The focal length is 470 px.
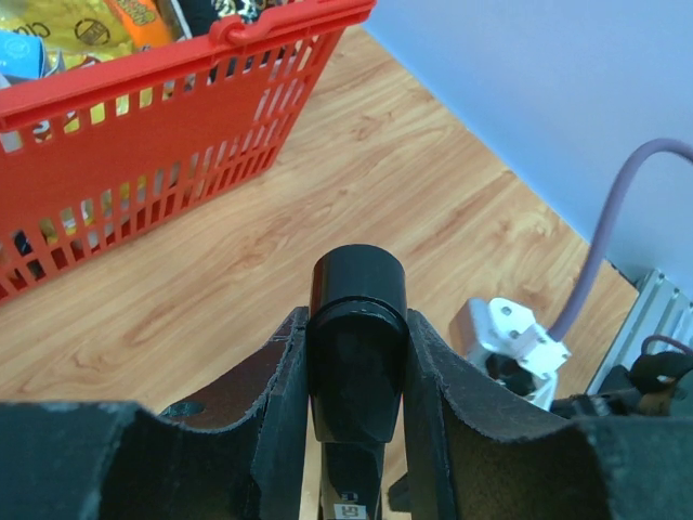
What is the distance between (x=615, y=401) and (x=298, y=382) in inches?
9.83

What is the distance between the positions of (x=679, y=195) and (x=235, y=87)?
0.600 m

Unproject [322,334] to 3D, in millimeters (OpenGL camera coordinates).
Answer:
(-6, -19, -119)

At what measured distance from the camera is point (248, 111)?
391 millimetres

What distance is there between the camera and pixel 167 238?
467mm

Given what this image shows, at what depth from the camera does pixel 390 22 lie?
0.775m

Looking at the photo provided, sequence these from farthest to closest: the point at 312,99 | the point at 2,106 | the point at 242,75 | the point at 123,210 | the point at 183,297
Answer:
the point at 312,99
the point at 183,297
the point at 123,210
the point at 242,75
the point at 2,106

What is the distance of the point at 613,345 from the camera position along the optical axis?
0.588 meters

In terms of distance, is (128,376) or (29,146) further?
(128,376)

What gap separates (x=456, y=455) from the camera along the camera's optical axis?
63 mm

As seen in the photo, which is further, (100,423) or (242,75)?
(242,75)

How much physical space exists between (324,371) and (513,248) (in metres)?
0.546

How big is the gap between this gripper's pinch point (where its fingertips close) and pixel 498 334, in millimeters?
119

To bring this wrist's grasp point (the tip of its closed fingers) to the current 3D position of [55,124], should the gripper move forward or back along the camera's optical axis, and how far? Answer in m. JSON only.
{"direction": "forward", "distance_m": 0.111}

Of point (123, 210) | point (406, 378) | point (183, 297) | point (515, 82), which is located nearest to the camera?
point (406, 378)

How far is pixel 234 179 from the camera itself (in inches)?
19.31

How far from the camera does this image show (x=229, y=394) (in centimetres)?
8.1

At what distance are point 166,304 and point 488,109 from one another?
22.51 inches

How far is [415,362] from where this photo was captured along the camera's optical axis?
103mm

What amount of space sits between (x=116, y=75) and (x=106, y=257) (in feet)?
0.772

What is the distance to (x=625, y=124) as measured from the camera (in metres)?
0.617

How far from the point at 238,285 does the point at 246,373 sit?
0.384 m

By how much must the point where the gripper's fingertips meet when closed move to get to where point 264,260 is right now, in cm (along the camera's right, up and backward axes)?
(-8.8, 1.8, -34.0)

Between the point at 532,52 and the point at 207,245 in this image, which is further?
the point at 532,52

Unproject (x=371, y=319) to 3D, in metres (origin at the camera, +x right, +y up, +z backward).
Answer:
(0.006, -0.015, -0.117)

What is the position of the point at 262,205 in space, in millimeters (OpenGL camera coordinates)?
(-92, 60, -521)

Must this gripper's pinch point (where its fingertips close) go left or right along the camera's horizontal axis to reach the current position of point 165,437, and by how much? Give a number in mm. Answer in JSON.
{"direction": "left", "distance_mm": 20}
